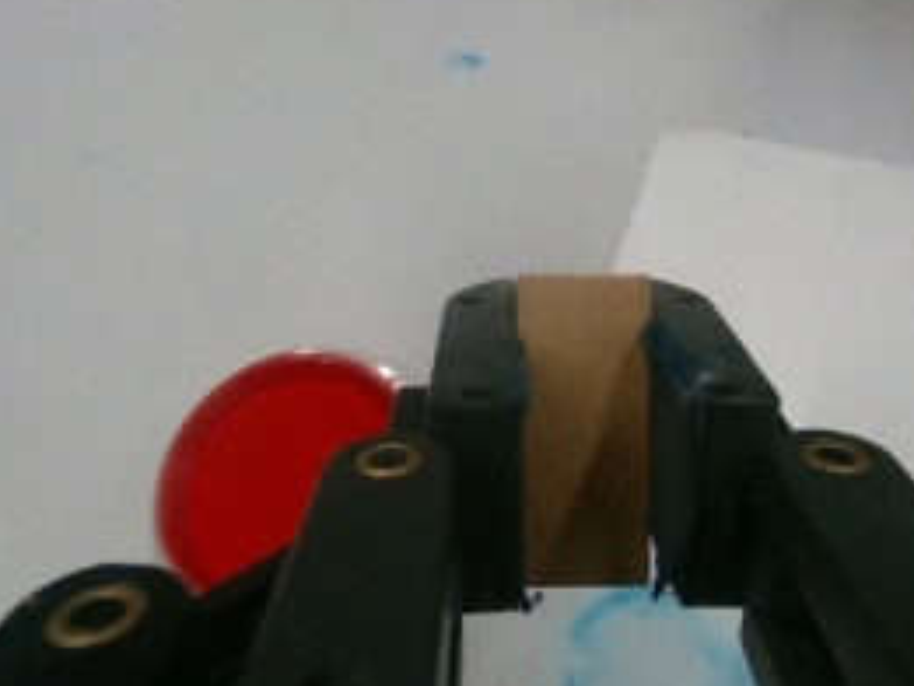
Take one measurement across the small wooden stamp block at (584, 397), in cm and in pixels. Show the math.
Physical size ≈ 3.8 cm
Endpoints: (584, 278), (584, 582)
Size in the image = 582 - 278 = 304 px
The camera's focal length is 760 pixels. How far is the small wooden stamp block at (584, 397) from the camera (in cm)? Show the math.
Depth = focal length * physical size / size in the image = 760 * 3.8 / 304 = 9.5 cm
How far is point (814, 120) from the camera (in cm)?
24.1
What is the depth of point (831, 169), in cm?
23.4
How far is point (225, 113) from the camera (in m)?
0.267
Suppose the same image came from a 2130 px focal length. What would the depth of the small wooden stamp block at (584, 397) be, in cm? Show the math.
Depth = focal length * physical size / size in the image = 2130 * 3.8 / 304 = 26.6 cm
